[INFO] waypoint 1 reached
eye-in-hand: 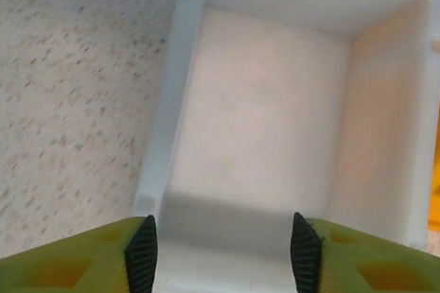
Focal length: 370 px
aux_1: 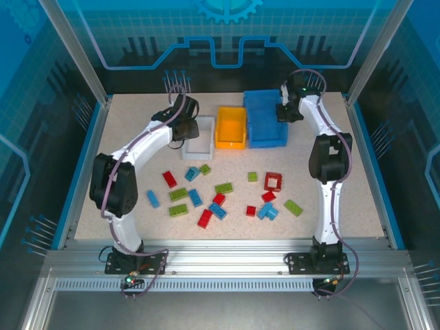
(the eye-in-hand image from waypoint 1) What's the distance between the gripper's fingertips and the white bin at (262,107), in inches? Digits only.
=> 5.5
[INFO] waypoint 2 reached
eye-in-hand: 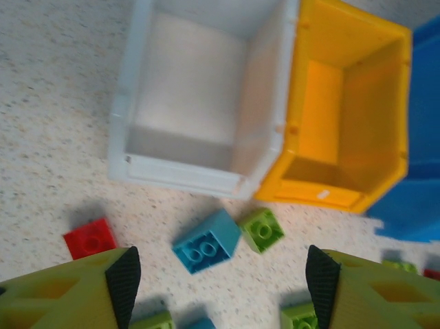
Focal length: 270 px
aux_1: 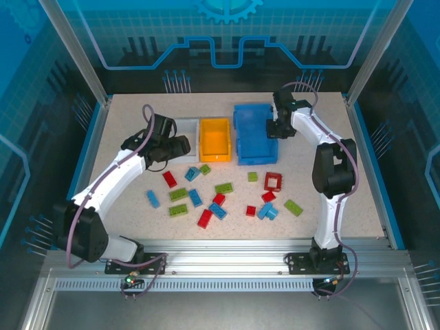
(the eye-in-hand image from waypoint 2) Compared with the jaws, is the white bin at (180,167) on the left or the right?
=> left
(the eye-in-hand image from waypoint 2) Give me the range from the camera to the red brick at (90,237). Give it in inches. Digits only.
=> 8.1
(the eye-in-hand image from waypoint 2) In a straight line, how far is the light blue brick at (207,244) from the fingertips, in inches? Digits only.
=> 5.6
